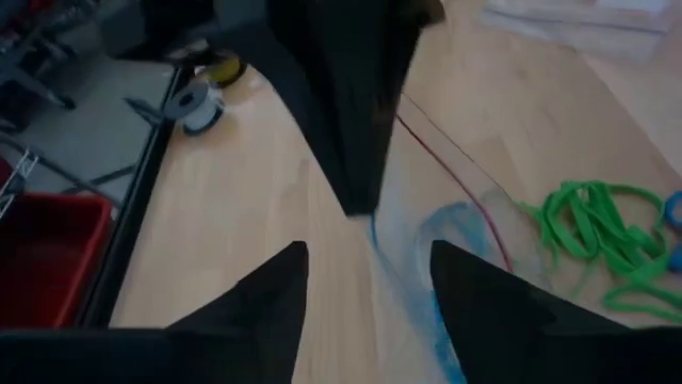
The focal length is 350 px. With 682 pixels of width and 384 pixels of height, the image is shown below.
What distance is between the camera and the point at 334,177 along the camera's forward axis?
0.126 meters

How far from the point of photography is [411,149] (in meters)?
0.304

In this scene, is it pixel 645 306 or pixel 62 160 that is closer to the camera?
pixel 645 306

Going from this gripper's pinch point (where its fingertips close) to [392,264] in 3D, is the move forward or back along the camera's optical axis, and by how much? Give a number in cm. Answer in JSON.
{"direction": "forward", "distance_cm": 14.4}

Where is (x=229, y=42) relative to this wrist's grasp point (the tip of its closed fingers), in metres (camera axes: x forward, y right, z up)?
(0.001, -0.047, 0.068)

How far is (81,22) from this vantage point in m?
3.470

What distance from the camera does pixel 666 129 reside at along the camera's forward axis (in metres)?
0.232

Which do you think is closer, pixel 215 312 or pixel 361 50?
pixel 215 312

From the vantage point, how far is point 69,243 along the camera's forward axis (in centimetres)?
110.4

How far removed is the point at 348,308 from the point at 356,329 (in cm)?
1.6

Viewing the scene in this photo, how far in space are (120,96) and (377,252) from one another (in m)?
2.746

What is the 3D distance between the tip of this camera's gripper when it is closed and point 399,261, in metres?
0.149

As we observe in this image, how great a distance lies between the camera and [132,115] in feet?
7.099

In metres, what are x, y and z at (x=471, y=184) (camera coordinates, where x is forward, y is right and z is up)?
(0.265, 0.099, 0.009)

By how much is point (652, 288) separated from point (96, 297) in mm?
436

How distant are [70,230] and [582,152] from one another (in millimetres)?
1395

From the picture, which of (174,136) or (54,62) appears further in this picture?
(54,62)

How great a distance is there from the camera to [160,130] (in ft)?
1.513

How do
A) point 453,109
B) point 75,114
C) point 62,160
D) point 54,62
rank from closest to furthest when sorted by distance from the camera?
1. point 453,109
2. point 62,160
3. point 75,114
4. point 54,62

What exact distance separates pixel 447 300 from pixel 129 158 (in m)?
2.182

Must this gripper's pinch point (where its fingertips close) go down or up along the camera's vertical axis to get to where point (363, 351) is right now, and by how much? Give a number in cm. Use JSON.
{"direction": "down", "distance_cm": 8.4}

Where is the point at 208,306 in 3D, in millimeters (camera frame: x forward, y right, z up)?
(65, -25, -21)

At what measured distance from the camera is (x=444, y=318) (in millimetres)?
95

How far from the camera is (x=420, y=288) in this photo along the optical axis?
0.236 m

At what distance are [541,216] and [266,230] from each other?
0.221 metres

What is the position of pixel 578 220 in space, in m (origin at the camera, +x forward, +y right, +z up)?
(0.214, 0.147, -0.016)

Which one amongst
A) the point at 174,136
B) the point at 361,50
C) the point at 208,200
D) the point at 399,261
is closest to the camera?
the point at 361,50
